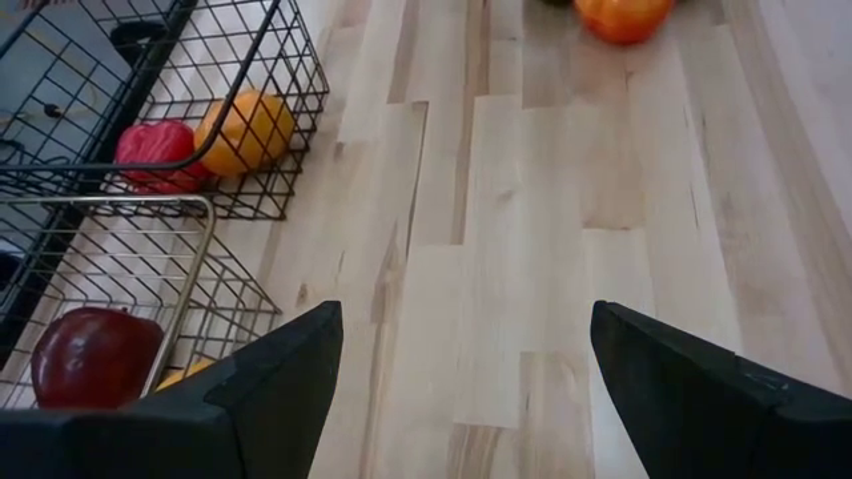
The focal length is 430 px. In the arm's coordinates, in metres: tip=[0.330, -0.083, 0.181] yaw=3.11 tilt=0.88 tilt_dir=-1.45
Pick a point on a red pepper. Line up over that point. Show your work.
Red pepper: pixel (155, 144)
Going straight down, the gripper lands at: (503, 420)
Offset right in the picture ≈ -0.278 m
Offset up in the picture ≈ 0.223 m
Picture right, in the arm's axes = (cos(yaw), sin(yaw)) = (cos(3.11), sin(3.11)) = (-1.000, 0.032)
Picture up, in the arm's axes = (-sin(yaw), cos(yaw)) = (-0.032, -1.000)
Move = offset right × picture right + offset up × picture up = -0.278 × (-1.000, 0.032) + 0.223 × (-0.032, -1.000) = (0.271, -0.232) m
Target = tip + move = (0.330, -0.083) + (0.271, -0.232) = (0.601, -0.315) m
Length of the move = √(0.271² + (-0.232)²) = 0.357 m
Lined up before the move (within 0.02 m)? 0.357 ≥ 0.02, so no
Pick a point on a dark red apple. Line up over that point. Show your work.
Dark red apple: pixel (95, 358)
Going straight down, the gripper lands at: (503, 420)
Offset right in the picture ≈ -0.266 m
Offset up in the picture ≈ 0.039 m
Picture right, in the arm's axes = (cos(yaw), sin(yaw)) = (cos(3.11), sin(3.11)) = (-1.000, 0.032)
Picture up, in the arm's axes = (-sin(yaw), cos(yaw)) = (-0.032, -1.000)
Move = offset right × picture right + offset up × picture up = -0.266 × (-1.000, 0.032) + 0.039 × (-0.032, -1.000) = (0.265, -0.048) m
Target = tip + move = (0.330, -0.083) + (0.265, -0.048) = (0.595, -0.131) m
Length of the move = √(0.265² + (-0.048)²) = 0.269 m
Lined up before the move (within 0.02 m)? 0.269 ≥ 0.02, so no
